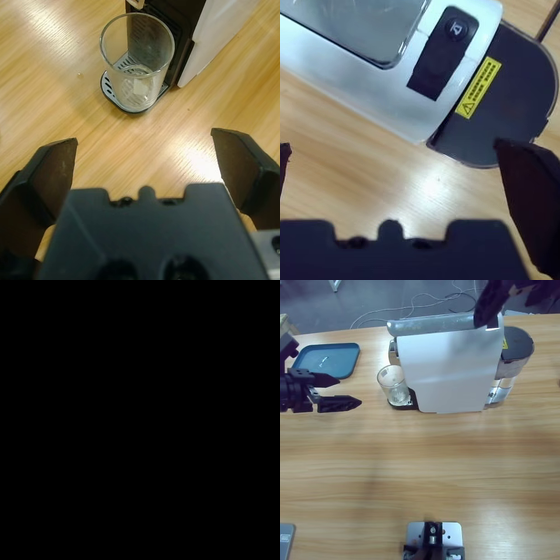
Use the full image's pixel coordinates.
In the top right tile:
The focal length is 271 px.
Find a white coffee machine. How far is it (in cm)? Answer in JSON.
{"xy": [319, 38], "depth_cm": 15.4}
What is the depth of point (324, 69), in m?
0.169
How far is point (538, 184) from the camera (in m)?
0.088
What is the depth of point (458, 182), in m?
0.379
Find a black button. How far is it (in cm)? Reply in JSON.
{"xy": [456, 28], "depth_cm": 14.4}
